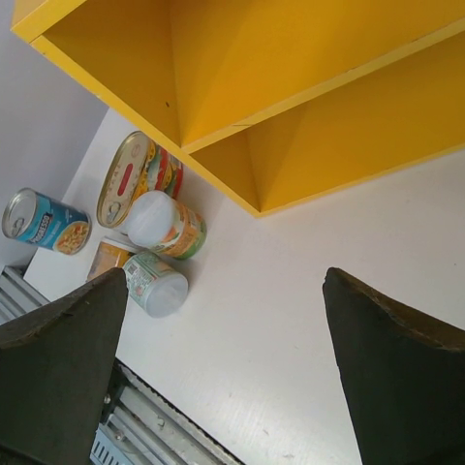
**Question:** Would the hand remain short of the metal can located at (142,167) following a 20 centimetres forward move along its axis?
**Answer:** Yes

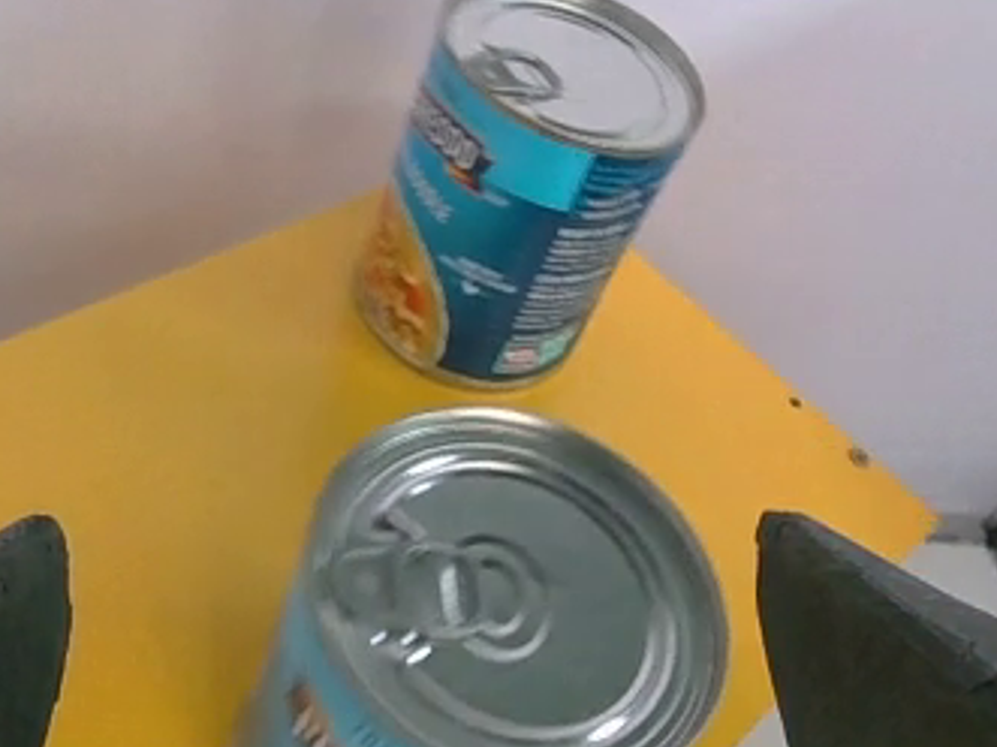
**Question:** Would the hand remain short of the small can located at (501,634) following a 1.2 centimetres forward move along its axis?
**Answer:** Yes

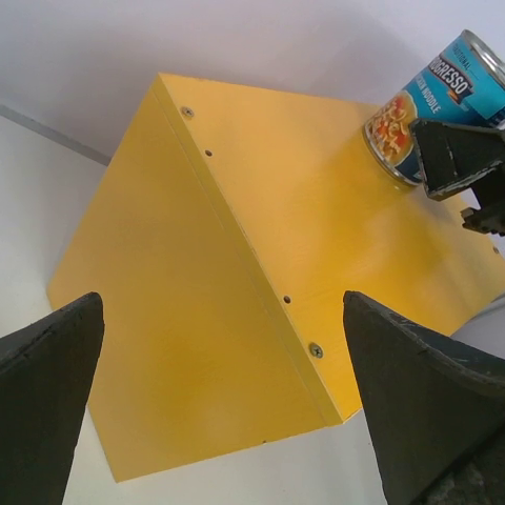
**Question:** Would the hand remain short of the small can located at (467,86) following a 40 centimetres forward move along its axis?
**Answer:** No

